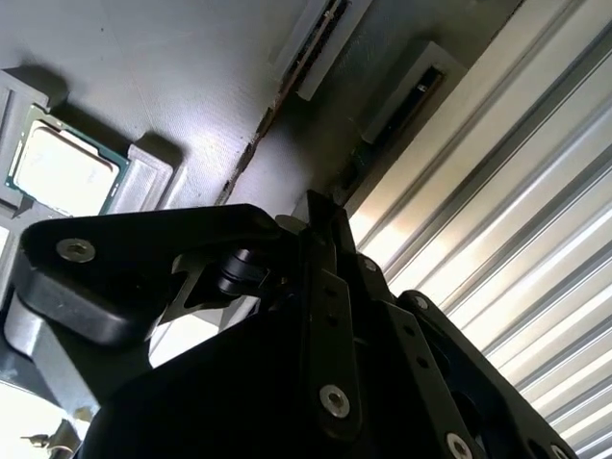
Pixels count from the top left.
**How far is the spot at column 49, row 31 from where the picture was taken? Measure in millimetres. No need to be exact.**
128

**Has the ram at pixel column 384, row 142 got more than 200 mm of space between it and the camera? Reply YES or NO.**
NO

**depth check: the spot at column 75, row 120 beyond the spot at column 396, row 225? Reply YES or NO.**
NO

